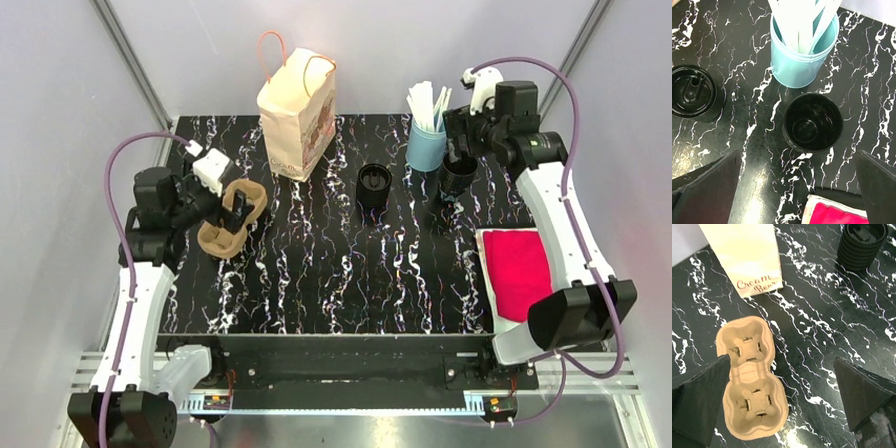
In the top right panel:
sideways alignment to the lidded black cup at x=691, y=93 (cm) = left by 19
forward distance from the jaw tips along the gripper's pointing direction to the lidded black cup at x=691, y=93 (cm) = 19
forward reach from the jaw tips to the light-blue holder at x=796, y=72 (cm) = 23
